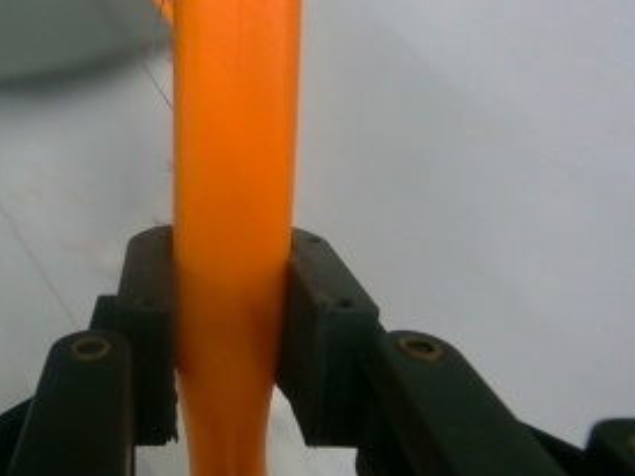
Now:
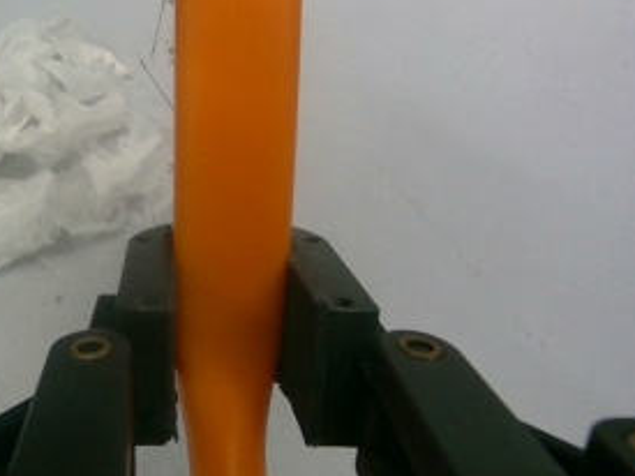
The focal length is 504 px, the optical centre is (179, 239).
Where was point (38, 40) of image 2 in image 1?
hidden
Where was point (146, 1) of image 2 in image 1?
[419, 266]
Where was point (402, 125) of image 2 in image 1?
out of view
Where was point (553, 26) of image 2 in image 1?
out of view
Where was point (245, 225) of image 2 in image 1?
moved
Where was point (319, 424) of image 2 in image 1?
on the gripper
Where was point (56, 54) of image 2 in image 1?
hidden
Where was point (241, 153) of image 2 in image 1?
moved
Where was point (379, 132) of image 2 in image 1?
out of view
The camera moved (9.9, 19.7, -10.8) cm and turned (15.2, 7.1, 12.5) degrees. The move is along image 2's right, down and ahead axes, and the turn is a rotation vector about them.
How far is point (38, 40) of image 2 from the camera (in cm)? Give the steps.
Match in image 1: hidden, so can't triangulate
Depth by eye ≈ 30.2 cm
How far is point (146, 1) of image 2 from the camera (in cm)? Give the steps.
Match in image 1: (419, 266)
Lens distortion: small
Corrected for the turn = (419, 266) rotated by (-15.2, -7.1, -12.5) degrees = (368, 353)
Parallax in y = 353 - 1 = 352 px
Pixels from centre = 353 - 239 = 114 px
Depth = (focal length · move down - pixels from centre · move ahead) / parallax = (504 · 19.7 - 114 · (-10.8)) / 352 = (9928.8 - (-1231.2)) / 352 = 11160 / 352 = 31.7 cm
